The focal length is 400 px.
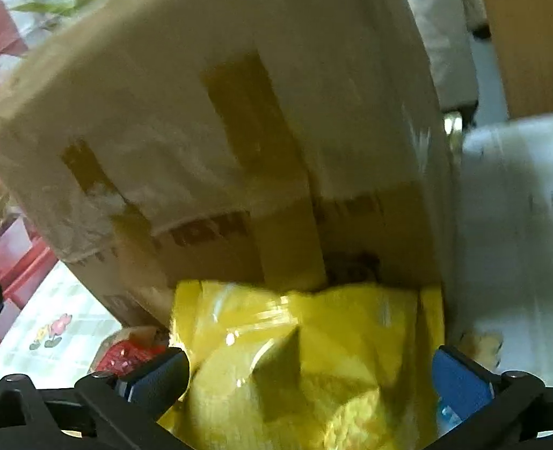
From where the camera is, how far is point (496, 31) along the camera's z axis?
0.454 m

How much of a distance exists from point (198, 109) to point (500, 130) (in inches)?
12.56

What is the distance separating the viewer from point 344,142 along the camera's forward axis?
16.6cm

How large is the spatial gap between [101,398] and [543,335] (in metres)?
0.214

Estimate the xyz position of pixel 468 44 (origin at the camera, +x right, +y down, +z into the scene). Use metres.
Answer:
(0.357, -0.353, 0.653)

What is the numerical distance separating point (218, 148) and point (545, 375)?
0.200 metres

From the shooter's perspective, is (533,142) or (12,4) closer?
(533,142)

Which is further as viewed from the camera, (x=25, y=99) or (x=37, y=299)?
(x=37, y=299)

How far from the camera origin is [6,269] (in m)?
0.912

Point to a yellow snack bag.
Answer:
(307, 365)

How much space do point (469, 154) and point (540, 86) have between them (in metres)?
0.261

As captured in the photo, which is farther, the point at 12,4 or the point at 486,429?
the point at 12,4

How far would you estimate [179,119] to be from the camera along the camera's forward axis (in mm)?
179

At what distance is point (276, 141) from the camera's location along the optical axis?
0.572 feet

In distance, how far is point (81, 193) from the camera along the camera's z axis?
233 mm

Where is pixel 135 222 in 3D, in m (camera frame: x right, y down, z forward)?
(-0.086, -0.002, 0.236)

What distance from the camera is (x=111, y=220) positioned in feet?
0.791

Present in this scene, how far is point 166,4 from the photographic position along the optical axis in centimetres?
14.0
